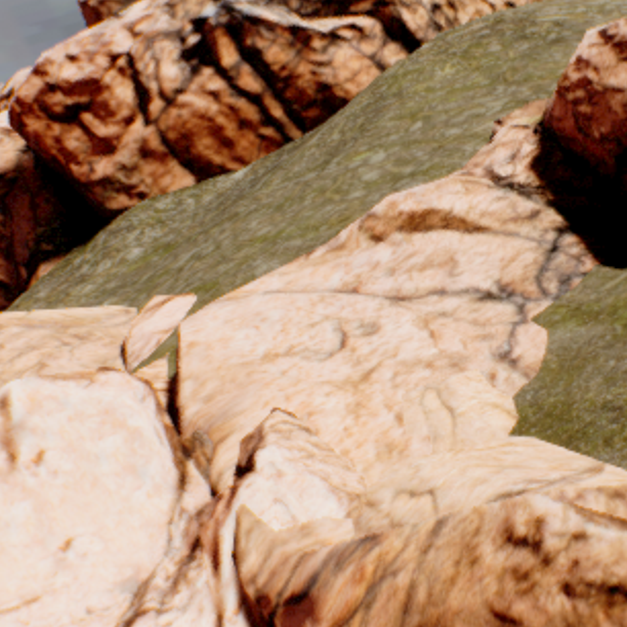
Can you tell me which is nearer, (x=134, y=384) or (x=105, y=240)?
(x=134, y=384)

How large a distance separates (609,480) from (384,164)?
17.8 metres

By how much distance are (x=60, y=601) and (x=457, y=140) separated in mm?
18133

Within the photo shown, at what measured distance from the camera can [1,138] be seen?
172 feet

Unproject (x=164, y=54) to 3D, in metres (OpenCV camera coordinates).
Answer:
(-8.60, -15.76, 41.01)

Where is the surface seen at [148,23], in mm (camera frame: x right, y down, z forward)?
(-10081, -18539, 43212)

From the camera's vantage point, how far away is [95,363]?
1858 centimetres

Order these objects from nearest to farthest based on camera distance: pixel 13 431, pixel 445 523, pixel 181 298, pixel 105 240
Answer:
pixel 445 523, pixel 13 431, pixel 181 298, pixel 105 240

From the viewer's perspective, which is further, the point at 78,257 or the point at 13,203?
the point at 13,203

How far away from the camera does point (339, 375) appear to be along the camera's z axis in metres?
11.7

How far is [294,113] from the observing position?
3964 centimetres

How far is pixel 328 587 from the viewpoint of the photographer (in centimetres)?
708

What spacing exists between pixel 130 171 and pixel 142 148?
1.60 m

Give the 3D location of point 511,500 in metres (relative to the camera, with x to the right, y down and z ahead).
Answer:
(1.86, 1.74, 6.01)

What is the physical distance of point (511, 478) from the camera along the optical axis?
7.49m

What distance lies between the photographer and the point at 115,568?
916cm

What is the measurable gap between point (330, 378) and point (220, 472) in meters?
2.66

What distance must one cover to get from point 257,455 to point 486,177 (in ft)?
31.2

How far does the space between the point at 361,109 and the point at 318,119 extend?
7.40m

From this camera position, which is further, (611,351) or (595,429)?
(611,351)

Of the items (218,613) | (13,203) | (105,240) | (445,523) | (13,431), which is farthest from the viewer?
(13,203)

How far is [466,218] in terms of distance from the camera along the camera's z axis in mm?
14585

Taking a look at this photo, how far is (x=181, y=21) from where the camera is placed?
4172 centimetres
